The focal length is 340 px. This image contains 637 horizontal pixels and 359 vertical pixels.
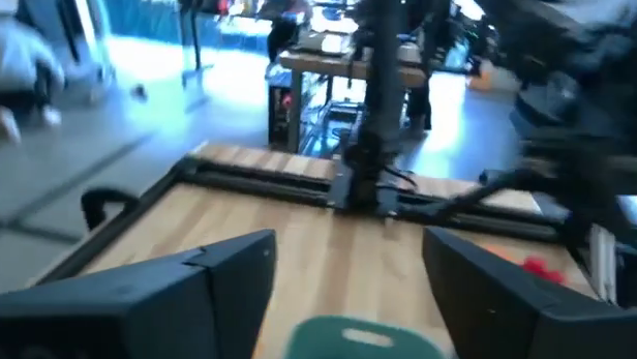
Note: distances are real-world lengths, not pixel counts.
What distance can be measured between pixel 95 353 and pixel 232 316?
1.34 inches

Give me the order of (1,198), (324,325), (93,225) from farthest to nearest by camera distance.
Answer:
(1,198)
(93,225)
(324,325)

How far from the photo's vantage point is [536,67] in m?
0.32

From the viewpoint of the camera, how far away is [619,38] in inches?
10.85

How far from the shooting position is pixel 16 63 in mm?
2627

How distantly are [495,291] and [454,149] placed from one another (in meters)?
2.86

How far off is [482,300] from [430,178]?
0.68m

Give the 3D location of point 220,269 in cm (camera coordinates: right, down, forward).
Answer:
(-2.1, 1.9, 7.1)

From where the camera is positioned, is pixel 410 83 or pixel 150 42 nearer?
pixel 410 83

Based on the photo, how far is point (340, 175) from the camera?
68.1 cm

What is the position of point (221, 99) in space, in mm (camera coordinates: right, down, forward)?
(-978, -805, 3398)

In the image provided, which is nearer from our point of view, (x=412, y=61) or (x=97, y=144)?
(x=412, y=61)

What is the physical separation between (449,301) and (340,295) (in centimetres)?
38.7

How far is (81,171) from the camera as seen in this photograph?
2107 mm

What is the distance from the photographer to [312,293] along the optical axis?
451mm

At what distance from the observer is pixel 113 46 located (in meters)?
4.20

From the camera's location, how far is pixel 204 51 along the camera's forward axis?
13.415 ft

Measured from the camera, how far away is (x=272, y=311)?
0.42 metres

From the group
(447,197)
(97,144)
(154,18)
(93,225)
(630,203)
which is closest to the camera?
(630,203)

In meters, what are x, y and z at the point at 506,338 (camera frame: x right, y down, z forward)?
(0.038, 0.032, 0.066)

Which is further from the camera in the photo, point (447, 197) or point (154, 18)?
point (154, 18)

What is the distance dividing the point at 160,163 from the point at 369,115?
2052 millimetres

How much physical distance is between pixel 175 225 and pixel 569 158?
52.7cm
